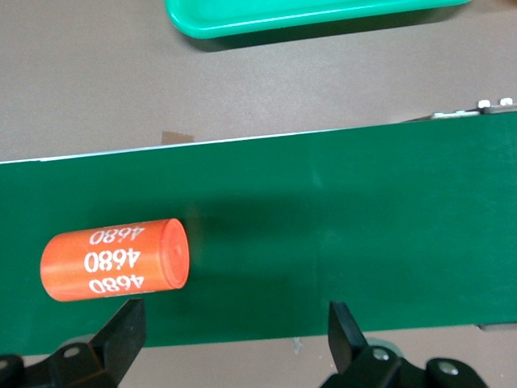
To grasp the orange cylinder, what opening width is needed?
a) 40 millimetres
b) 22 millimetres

a)

